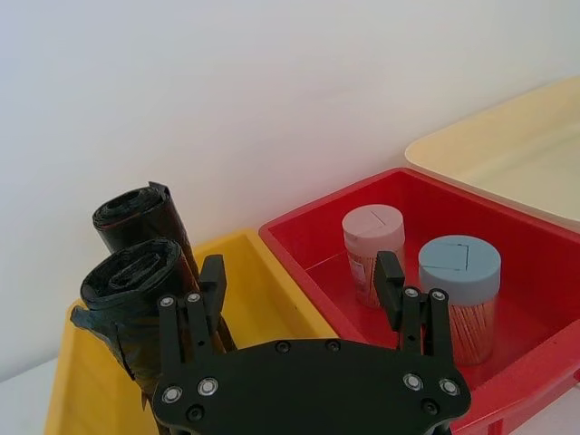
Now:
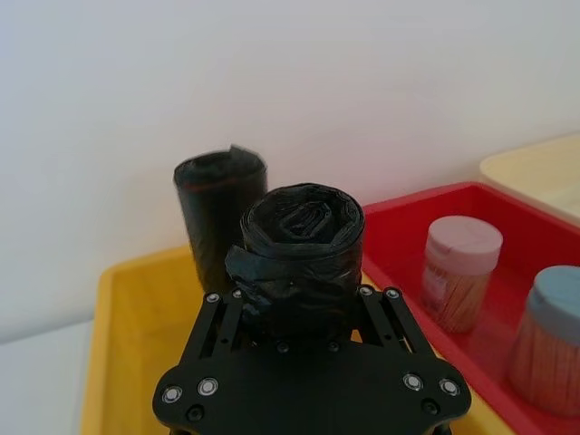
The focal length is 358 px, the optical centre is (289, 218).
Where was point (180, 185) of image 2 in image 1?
[97, 225]
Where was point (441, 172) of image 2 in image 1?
[373, 163]
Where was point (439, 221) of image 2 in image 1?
[352, 213]
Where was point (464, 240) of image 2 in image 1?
[369, 226]
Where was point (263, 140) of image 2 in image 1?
[191, 167]
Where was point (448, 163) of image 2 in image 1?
[377, 154]
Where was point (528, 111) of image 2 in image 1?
[446, 93]
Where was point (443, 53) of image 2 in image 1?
[344, 59]
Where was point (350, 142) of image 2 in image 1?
[274, 153]
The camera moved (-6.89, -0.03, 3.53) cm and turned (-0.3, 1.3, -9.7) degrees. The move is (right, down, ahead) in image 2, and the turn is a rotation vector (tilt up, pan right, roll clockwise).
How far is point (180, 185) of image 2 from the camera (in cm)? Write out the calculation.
Same point in image 1: (97, 225)
Lens distortion: small
Corrected for the turn = (97, 225) rotated by (0.3, -1.3, 9.7) degrees = (88, 190)
Disparity in x = 88 - 180 = -92 px
Pixels from centre = 88 - 289 = -201 px
Depth = (focal length × move right - pixels from centre × move ahead) / disparity = (358 × (-6.89) - (-201) × 3.53) / (-92) = (-2466.62 - (-709.53)) / (-92) = -1757.09 / (-92) = 19.1 cm
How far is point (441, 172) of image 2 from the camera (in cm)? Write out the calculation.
Same point in image 1: (373, 163)
Lens distortion: small
Corrected for the turn = (373, 163) rotated by (0.3, -1.3, 9.7) degrees = (373, 176)
Disparity in x = 373 - 441 = -68 px
Pixels from centre = 373 - 289 = 84 px
Depth = (focal length × move right - pixels from centre × move ahead) / disparity = (358 × (-6.89) - 84 × 3.53) / (-68) = (-2466.62 - 296.52) / (-68) = -2763.14 / (-68) = 40.6 cm
